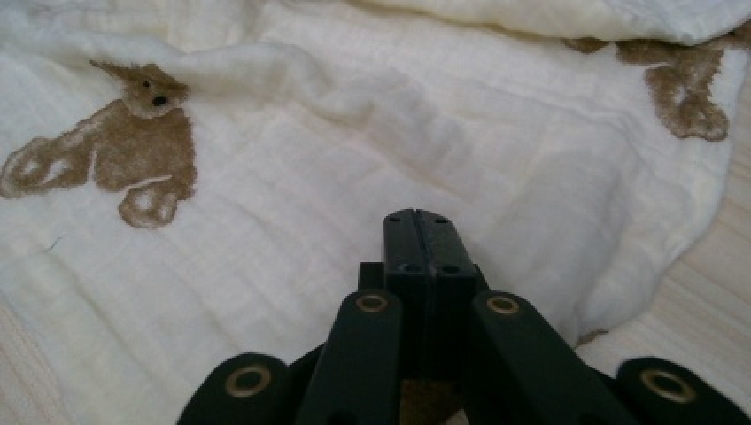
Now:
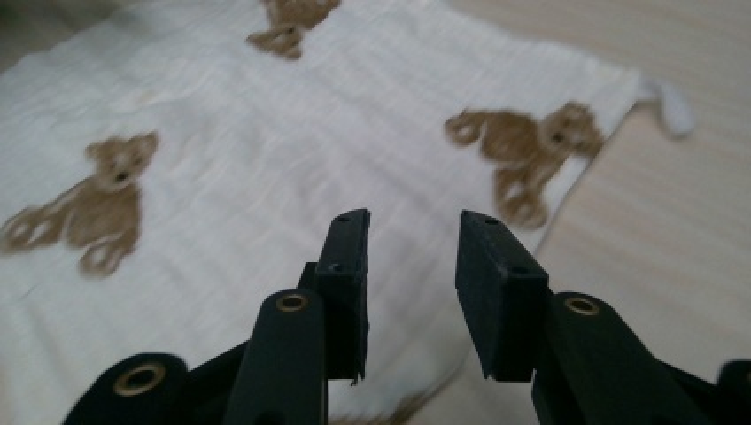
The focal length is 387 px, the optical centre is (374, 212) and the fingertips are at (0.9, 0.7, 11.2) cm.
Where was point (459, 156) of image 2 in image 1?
[594, 63]
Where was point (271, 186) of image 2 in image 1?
[367, 120]
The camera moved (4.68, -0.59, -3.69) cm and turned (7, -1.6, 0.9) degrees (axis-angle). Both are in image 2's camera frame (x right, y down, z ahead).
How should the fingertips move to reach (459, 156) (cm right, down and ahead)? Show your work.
Match in image 1: (594, 63)
Lens distortion: small
Without the rotation = (594, 63) rotated by (-7, 1.6, -0.9) degrees = (598, 110)
Disparity in x = 598 - 459 = 139 px
Pixels from centre = 598 - 374 = 224 px
Depth = (focal length · move right - pixels from centre · move ahead) / disparity = (387 · 4.68 - 224 · (-3.69)) / 139 = (1811.16 - (-826.56)) / 139 = 2637.72 / 139 = 19.0 cm
Right of the camera = (x - centre x) · depth / focal length = (459 - 374) · 19.0 / 387 = 4.2 cm
Down from the camera = (y - centre y) · depth / focal length = (156 - 212) · 19.0 / 387 = -2.7 cm
Offset = (right, down, depth) - fingertips = (4.2, -2.7, 19.0) - (0.9, 0.7, 11.2) = (3.3, -3.4, 7.8) cm
Would closing now pinch that exact spot? no
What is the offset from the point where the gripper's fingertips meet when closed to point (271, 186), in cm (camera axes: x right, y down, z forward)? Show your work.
Match in image 1: (367, 120)
Lens distortion: small
Without the rotation = (367, 120) rotated by (-7, 1.6, -0.9) degrees = (377, 169)
Disparity in x = 377 - 271 = 106 px
Pixels from centre = 377 - 374 = 3 px
Depth = (focal length · move right - pixels from centre · move ahead) / disparity = (387 · 4.68 - 3 · (-3.69)) / 106 = (1811.16 - (-11.07)) / 106 = 1822.23 / 106 = 17.2 cm
Right of the camera = (x - centre x) · depth / focal length = (271 - 374) · 17.2 / 387 = -4.6 cm
Down from the camera = (y - centre y) · depth / focal length = (186 - 212) · 17.2 / 387 = -1.2 cm
Offset = (right, down, depth) - fingertips = (-4.6, -1.2, 17.2) - (0.9, 0.7, 11.2) = (-5.5, -1.9, 6.0) cm
Would closing now pinch that exact spot? no
